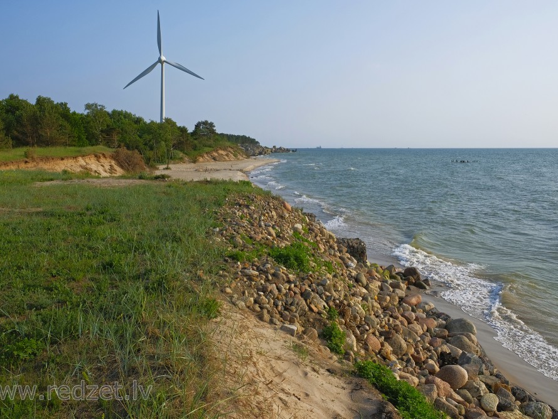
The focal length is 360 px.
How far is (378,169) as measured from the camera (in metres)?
76.9

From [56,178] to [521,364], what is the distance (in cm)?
2549

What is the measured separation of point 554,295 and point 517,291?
1088 mm

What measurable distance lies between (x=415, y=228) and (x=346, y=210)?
660 cm

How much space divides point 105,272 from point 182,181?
16779 mm

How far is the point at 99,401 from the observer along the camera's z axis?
11.6ft

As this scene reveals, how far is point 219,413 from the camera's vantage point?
11.7 ft

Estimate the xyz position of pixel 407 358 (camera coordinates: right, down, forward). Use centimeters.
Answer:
(268, 312, 749)

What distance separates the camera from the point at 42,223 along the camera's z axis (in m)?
9.26

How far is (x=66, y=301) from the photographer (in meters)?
5.20

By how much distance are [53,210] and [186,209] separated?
413cm

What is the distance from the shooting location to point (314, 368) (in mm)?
5380

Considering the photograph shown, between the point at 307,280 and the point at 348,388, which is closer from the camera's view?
the point at 348,388

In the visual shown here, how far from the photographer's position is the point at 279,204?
16.1 meters

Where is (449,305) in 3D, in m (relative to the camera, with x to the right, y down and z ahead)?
(5.51, 3.11, 11.58)

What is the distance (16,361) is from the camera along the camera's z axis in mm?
4015

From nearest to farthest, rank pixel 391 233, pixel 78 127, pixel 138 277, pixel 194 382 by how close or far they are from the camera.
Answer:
pixel 194 382, pixel 138 277, pixel 391 233, pixel 78 127

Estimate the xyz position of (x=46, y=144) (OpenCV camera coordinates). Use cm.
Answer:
(-2845, -798, 4305)

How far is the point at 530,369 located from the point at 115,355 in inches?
354

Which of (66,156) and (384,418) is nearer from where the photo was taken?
(384,418)

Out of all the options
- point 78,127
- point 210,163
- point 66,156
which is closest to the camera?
point 66,156

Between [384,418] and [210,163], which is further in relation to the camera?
[210,163]

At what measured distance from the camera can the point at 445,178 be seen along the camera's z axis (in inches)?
2159
